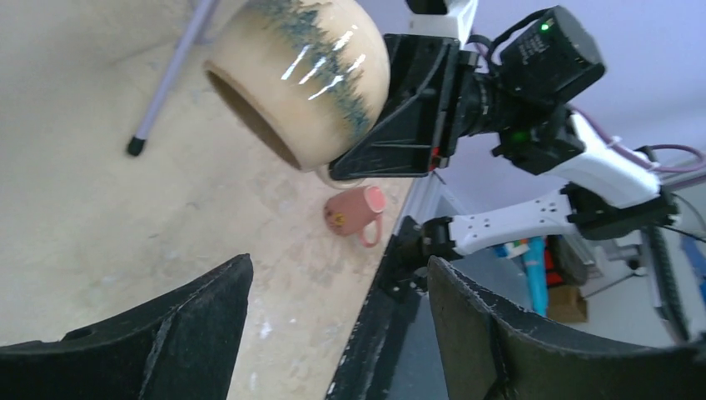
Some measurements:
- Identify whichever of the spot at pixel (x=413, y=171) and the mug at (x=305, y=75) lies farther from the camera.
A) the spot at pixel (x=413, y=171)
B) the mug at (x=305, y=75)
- A)
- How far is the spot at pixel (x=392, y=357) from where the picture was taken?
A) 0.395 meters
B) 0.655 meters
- B)
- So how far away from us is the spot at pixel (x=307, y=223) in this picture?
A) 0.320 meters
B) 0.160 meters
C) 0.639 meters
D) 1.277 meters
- C)
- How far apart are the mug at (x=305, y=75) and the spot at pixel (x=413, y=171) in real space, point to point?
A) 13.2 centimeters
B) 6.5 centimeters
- A)
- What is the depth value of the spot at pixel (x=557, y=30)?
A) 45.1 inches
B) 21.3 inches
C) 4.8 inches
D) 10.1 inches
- D)
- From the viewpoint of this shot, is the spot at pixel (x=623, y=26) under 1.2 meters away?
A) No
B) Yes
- B)
